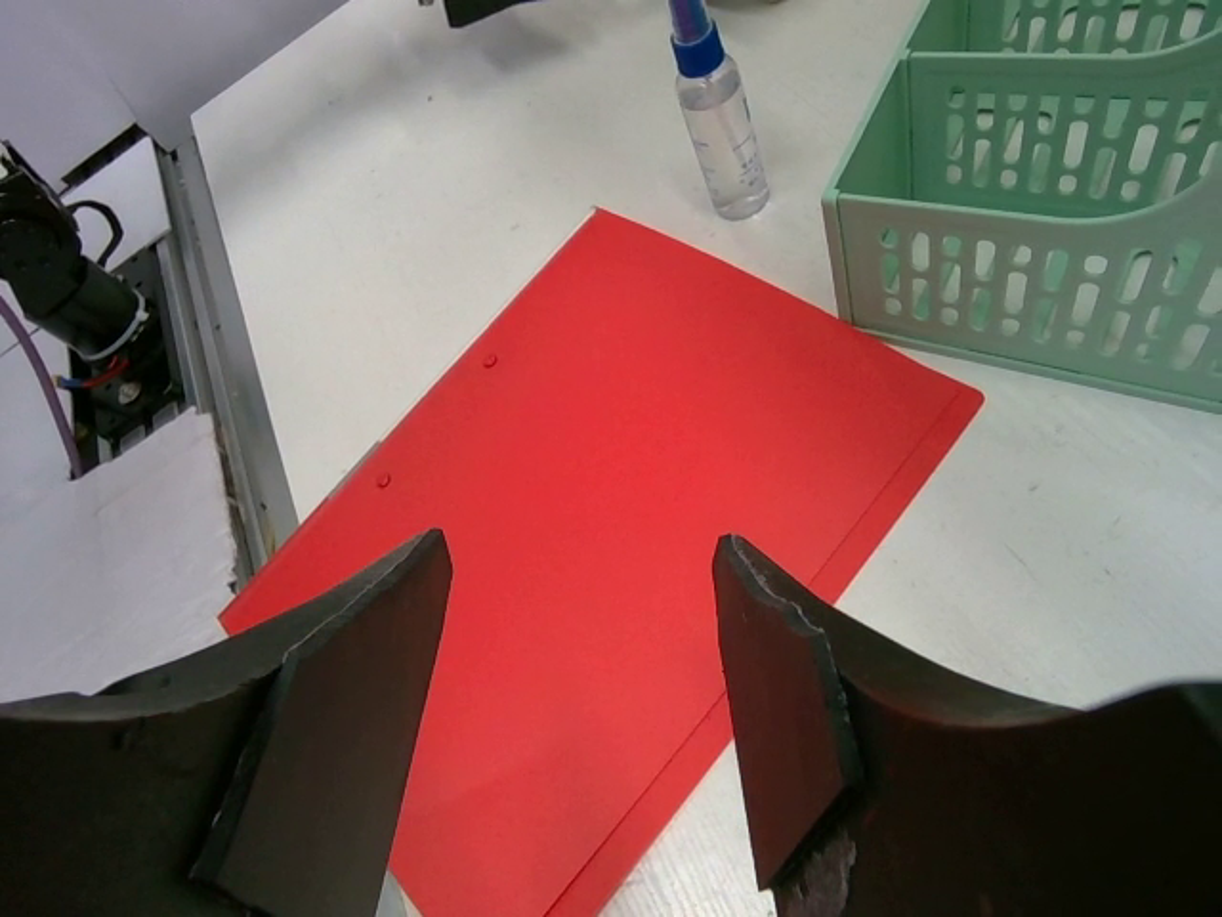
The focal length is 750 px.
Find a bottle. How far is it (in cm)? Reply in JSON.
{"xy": [711, 81], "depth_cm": 35.2}
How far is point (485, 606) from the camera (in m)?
0.351
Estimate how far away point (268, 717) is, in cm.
7.3
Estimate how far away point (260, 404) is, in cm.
50.1
